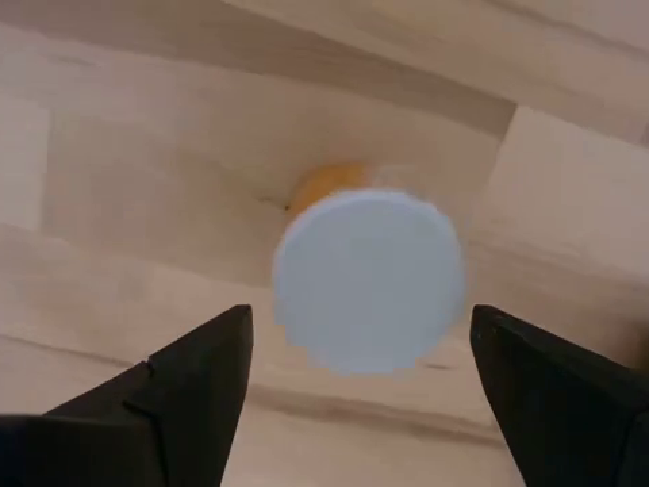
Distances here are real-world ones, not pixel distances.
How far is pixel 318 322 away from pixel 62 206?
113 mm

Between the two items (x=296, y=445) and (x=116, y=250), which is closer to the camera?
(x=116, y=250)

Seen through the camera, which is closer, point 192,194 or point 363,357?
point 363,357

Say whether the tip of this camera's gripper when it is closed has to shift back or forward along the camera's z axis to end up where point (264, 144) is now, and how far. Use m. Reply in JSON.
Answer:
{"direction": "forward", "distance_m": 0.047}

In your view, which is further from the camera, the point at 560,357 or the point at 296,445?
the point at 296,445

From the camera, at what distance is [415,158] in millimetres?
161

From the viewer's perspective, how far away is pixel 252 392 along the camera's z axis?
189 millimetres

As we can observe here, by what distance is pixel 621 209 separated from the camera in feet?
0.562

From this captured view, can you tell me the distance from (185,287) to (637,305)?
188mm

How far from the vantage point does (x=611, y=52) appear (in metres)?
0.153

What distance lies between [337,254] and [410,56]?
8.7 centimetres

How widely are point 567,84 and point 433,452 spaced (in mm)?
165

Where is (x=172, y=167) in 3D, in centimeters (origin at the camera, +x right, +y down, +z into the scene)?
(-5.4, -2.7, 15.7)

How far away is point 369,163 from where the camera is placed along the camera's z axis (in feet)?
0.526

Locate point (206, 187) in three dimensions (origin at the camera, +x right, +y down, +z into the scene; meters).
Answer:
(-0.043, -0.020, 0.160)

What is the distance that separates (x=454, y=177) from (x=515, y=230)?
0.034m

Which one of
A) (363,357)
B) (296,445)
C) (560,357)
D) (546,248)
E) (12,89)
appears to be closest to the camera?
(560,357)

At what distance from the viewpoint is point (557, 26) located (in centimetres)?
14.9

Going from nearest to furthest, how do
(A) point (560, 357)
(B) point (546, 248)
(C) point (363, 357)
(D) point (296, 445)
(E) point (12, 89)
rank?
(A) point (560, 357)
(C) point (363, 357)
(E) point (12, 89)
(B) point (546, 248)
(D) point (296, 445)

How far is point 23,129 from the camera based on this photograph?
0.150m

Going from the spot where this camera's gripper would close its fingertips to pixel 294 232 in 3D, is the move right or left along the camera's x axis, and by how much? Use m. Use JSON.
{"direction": "left", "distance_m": 0.018}

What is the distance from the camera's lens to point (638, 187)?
0.554 feet

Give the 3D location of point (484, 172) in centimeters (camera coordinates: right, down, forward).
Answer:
(6.0, -2.6, 16.4)

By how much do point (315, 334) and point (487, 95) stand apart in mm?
107

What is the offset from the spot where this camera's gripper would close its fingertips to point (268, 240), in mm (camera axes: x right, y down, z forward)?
(-32, -20, 59)

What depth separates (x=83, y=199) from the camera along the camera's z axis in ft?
0.521

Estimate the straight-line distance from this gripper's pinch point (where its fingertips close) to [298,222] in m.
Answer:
0.031
